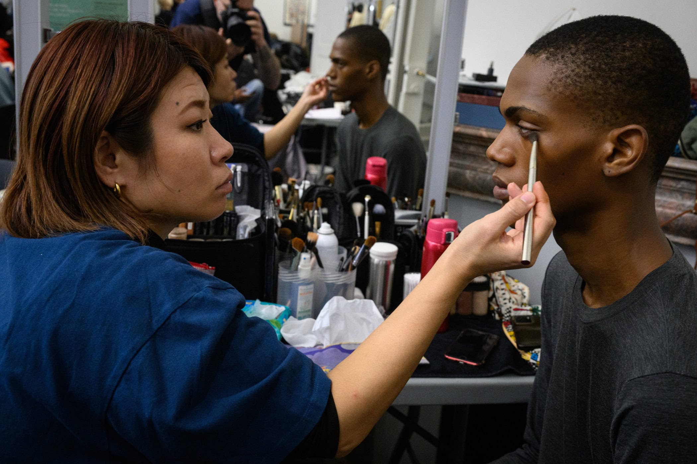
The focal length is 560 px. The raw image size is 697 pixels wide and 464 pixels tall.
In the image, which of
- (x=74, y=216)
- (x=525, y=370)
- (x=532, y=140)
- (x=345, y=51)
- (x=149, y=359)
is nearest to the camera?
(x=149, y=359)

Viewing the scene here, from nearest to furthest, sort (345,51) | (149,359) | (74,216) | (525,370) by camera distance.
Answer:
(149,359)
(74,216)
(525,370)
(345,51)

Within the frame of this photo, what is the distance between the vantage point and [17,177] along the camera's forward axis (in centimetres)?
77

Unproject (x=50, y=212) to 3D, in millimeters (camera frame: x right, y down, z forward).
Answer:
(-378, -25, 712)

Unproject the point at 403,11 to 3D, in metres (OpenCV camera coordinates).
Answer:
(0.21, -0.83, 2.11)

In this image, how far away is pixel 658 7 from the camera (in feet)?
7.67

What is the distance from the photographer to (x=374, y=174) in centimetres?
192

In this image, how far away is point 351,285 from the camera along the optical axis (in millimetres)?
1437

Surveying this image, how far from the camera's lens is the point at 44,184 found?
0.73 meters

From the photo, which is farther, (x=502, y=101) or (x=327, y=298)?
(x=327, y=298)

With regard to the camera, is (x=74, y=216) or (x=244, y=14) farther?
(x=244, y=14)

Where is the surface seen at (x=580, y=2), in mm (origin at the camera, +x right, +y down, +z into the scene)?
(1028, -1019, 2484)

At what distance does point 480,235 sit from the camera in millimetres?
748

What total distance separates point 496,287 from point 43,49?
3.98 feet

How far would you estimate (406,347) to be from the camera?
735 mm

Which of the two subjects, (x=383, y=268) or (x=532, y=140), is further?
(x=383, y=268)

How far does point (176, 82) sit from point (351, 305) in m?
0.75

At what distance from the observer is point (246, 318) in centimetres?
69

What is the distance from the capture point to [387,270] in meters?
1.47

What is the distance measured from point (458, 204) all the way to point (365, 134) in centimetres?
47

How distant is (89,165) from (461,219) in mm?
1682

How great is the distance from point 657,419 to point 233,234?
107 centimetres

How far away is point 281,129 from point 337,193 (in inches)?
23.2
